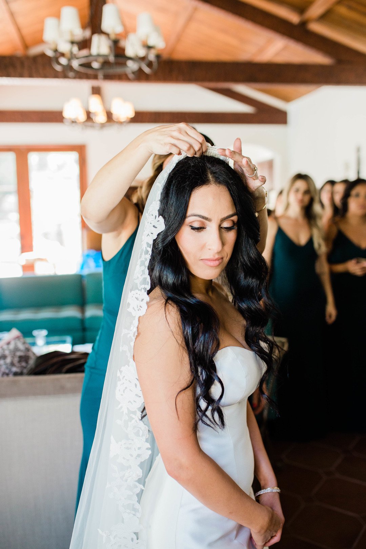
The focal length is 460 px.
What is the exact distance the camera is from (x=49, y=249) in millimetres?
9242

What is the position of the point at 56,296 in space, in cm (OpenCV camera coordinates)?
(-140, 24, 507)

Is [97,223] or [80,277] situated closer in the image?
[97,223]

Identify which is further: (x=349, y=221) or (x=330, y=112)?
(x=330, y=112)

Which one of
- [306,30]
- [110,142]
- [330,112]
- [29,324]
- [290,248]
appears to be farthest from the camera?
[110,142]

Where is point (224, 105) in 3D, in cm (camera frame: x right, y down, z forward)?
(83, -341, 924)

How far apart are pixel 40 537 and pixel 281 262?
2074 mm

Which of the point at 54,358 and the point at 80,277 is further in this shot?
the point at 80,277

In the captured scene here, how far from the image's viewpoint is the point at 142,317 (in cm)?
107

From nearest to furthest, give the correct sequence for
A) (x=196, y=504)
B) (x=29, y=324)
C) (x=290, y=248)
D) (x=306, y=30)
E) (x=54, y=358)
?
1. (x=196, y=504)
2. (x=54, y=358)
3. (x=290, y=248)
4. (x=29, y=324)
5. (x=306, y=30)

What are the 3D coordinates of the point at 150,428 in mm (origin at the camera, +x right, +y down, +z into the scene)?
(-90, 428, 1267)

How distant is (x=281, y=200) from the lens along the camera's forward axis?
3.35 m

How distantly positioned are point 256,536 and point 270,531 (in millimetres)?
41

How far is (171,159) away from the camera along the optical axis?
1.12 metres

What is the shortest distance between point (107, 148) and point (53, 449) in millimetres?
7894

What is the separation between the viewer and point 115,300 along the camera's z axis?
59.1 inches

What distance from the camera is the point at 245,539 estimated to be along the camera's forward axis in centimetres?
118

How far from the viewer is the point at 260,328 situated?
127cm

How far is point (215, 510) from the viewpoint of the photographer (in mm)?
1049

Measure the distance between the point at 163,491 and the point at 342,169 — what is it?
645cm

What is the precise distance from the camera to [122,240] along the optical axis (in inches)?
58.3

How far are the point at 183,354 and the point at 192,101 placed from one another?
29.4ft

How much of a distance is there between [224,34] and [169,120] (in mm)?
2370
